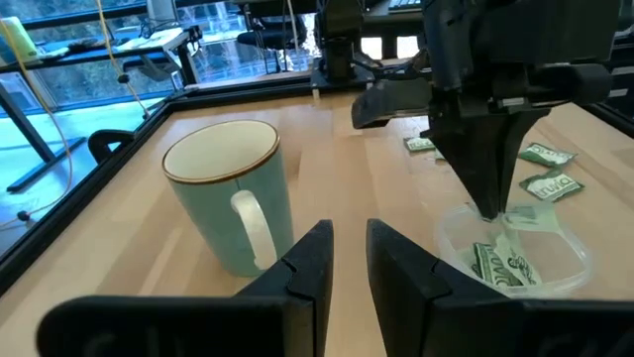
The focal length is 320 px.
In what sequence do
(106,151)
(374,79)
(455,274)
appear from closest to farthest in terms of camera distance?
(455,274) → (106,151) → (374,79)

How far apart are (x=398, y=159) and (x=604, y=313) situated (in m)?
0.401

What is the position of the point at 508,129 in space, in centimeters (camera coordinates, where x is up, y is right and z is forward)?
(3.7, 13.3, 22.4)

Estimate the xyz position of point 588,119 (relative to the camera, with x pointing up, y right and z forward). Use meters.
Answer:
(0.088, 0.379, 0.447)

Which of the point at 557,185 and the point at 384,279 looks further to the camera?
the point at 557,185

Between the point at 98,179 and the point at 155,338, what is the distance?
523 millimetres

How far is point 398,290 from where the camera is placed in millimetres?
77

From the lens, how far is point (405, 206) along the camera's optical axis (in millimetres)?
348

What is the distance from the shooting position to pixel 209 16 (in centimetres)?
314.5

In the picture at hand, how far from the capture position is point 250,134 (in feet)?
0.904

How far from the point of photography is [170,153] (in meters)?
0.257

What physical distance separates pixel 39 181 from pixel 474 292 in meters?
3.210

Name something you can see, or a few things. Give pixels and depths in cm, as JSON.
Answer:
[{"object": "mug", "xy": [227, 193], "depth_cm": 22.9}]

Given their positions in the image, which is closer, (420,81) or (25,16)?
(420,81)

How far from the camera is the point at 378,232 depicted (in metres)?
0.096

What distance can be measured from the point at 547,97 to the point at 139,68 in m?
3.074

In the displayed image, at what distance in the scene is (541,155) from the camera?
0.385 metres

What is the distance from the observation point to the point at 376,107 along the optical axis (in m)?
0.201
